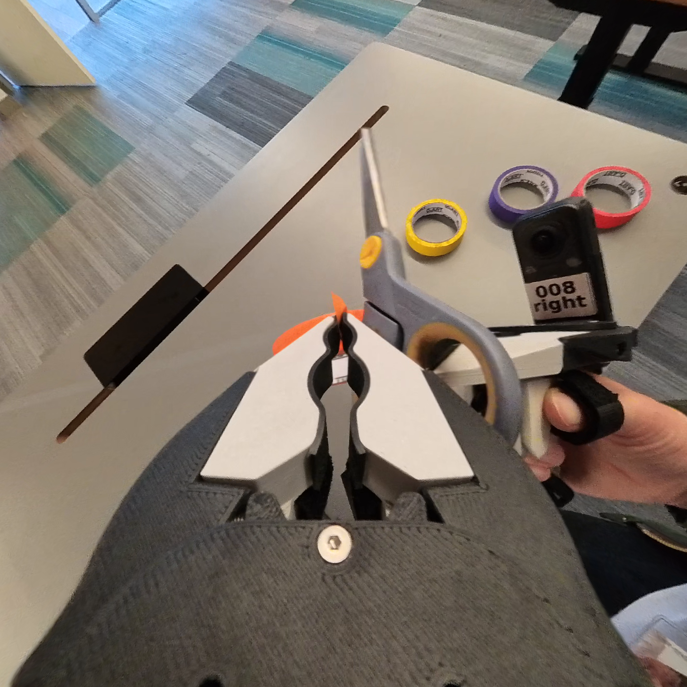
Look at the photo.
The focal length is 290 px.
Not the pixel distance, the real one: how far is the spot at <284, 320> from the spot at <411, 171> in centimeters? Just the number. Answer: 37.0
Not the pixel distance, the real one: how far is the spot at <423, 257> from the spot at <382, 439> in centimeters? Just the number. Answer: 46.8
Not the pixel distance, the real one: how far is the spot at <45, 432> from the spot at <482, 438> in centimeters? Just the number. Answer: 74.6
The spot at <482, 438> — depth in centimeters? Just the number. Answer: 7.3
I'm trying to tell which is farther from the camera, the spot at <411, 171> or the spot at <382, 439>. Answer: spot at <411, 171>
